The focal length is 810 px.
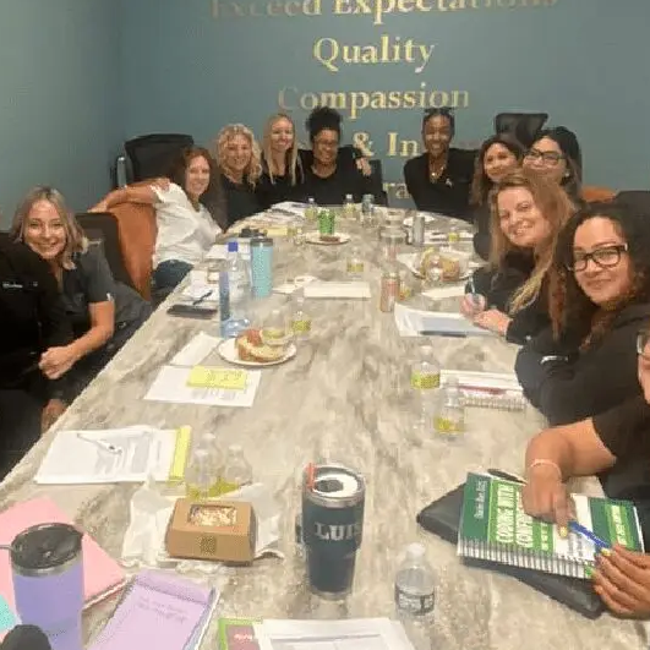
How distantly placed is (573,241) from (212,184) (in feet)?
8.42

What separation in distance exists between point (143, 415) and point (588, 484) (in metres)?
0.94

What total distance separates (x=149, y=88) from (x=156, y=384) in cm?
409

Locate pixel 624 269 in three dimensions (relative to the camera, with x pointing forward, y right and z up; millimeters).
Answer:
(2074, 712, 140)

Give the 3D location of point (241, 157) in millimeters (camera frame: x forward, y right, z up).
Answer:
(4588, -487, 972)

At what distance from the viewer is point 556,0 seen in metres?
5.25

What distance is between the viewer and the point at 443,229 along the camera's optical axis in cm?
397

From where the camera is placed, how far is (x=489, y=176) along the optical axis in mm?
4077

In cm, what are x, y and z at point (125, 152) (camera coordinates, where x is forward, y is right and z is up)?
(511, -131, 113)

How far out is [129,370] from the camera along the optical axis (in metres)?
2.10

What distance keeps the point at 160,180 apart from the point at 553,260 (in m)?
2.43

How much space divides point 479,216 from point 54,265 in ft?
6.45

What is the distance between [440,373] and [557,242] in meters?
0.47

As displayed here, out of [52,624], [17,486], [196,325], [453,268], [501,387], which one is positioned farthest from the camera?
[453,268]

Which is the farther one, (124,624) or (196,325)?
(196,325)

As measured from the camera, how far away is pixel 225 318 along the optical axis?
2413mm

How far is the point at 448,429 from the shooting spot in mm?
1823

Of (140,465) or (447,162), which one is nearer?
(140,465)

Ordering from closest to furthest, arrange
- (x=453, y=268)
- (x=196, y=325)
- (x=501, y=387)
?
(x=501, y=387), (x=196, y=325), (x=453, y=268)

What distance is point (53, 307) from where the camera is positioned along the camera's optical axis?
2677 millimetres

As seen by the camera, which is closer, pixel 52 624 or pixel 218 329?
pixel 52 624

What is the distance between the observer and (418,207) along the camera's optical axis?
4999mm

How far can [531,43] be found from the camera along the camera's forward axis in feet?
17.6
